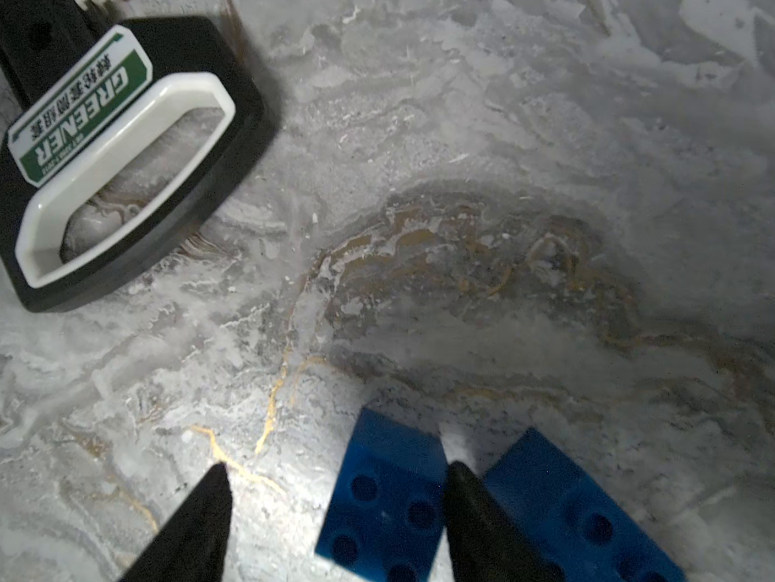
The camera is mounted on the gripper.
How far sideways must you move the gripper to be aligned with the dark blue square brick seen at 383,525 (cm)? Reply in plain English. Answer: Measured sideways from the fingers, the position of the dark blue square brick seen at 383,525 is 1.1 cm right.
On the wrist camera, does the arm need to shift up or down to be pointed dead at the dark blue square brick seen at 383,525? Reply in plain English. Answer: Judging by the wrist camera, the tool tip reaches alignment with the dark blue square brick seen at 383,525 by moving down.
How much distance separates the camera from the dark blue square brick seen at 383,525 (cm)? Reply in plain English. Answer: In this image, the depth of the dark blue square brick seen at 383,525 is roughly 9.9 cm.
